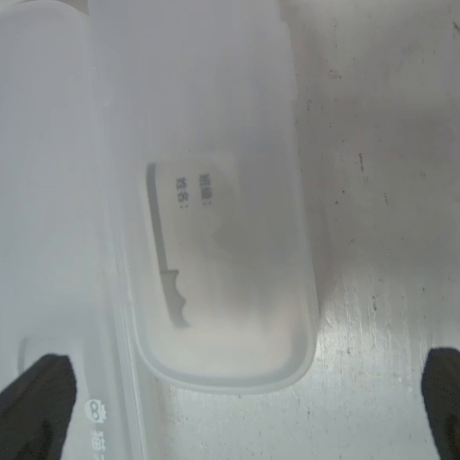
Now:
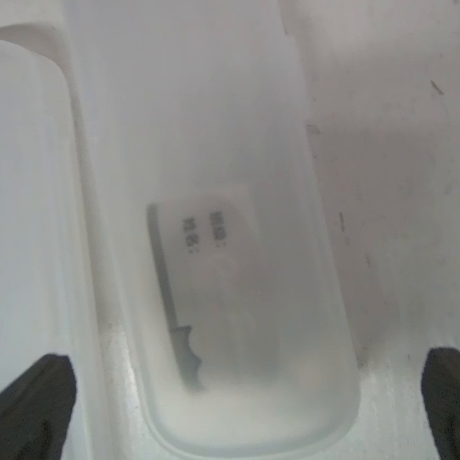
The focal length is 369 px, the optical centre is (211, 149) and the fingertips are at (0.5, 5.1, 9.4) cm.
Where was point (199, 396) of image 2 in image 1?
[183, 330]
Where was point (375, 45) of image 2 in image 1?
out of view
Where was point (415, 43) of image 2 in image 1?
out of view
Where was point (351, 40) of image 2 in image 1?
out of view
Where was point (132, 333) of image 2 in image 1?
[134, 272]
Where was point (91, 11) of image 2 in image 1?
out of view
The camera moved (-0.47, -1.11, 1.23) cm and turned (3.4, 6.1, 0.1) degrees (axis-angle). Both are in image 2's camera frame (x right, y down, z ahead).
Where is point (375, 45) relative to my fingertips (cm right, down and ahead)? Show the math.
Same point in image 1: out of view, so can't triangulate
Estimated depth ~ 12.1 cm
Right of the camera ~ 5.4 cm
Down from the camera ~ -3.2 cm
Offset = (right, down, depth) - fingertips = (5.4, -3.2, 12.1) - (0.5, 5.1, 9.4) = (4.9, -8.3, 2.7) cm
If I closed now, would that point be between the fingertips? no
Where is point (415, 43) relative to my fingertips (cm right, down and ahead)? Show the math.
Same point in image 1: out of view, so can't triangulate
Estimated depth ~ 11.9 cm
Right of the camera ~ 6.6 cm
Down from the camera ~ -3.2 cm
Offset = (right, down, depth) - fingertips = (6.6, -3.2, 11.9) - (0.5, 5.1, 9.4) = (6.1, -8.3, 2.5) cm
If I closed now, would that point be between the fingertips? no
